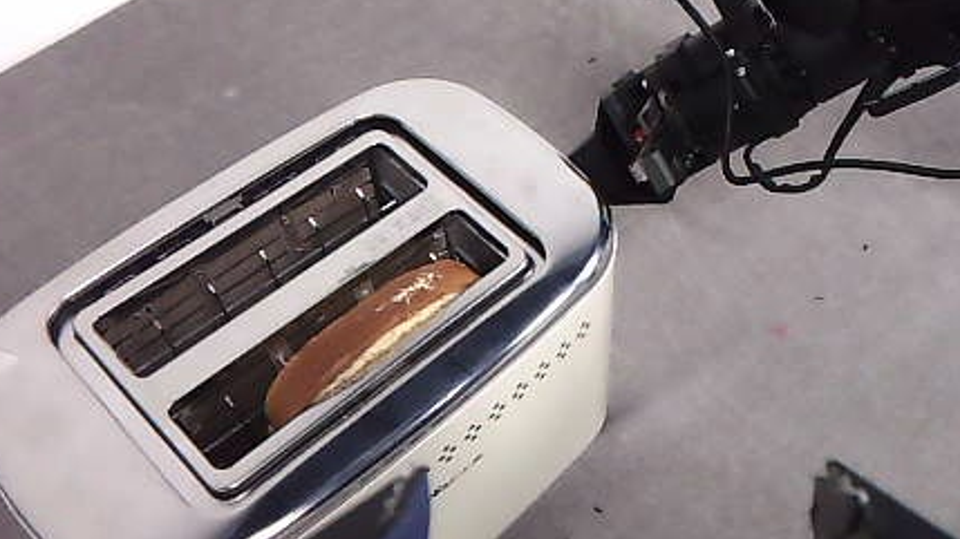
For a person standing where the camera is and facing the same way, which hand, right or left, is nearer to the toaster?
left
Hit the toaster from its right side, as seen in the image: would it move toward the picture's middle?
no
